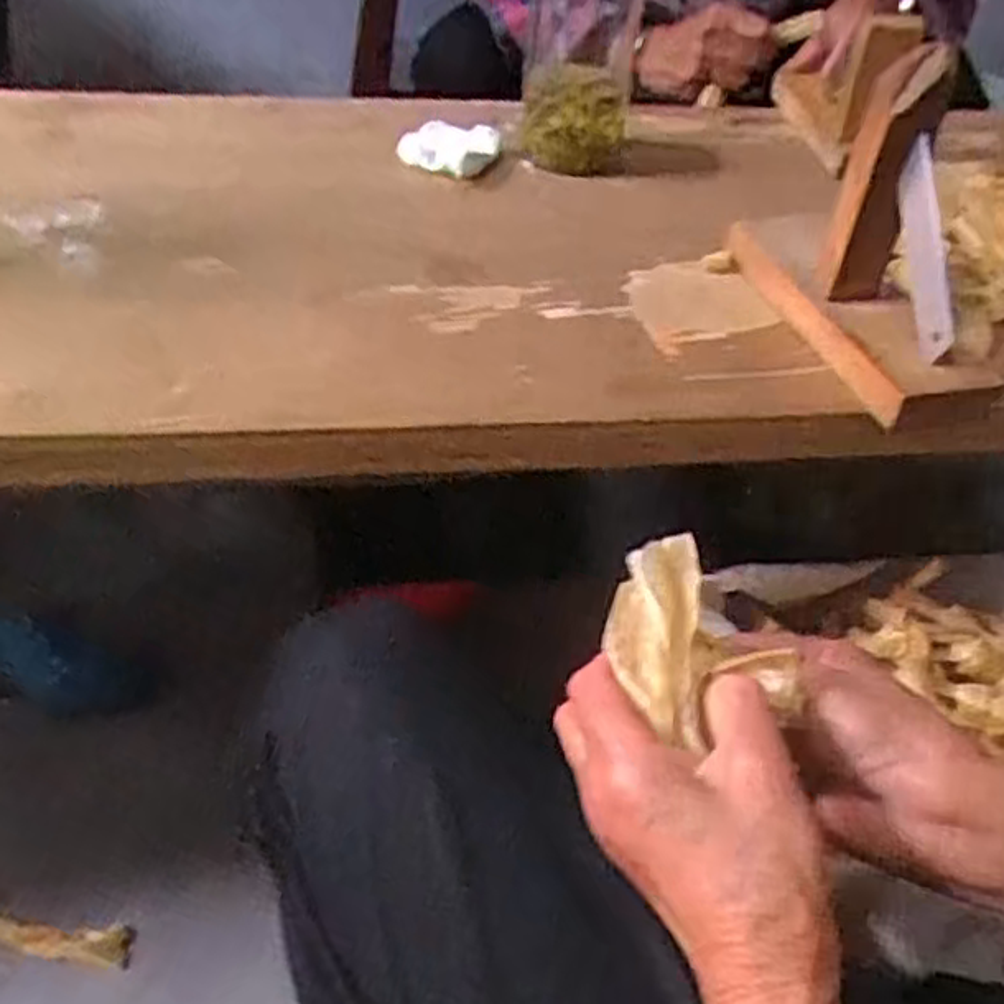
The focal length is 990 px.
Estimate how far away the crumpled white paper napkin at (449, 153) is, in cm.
64.3
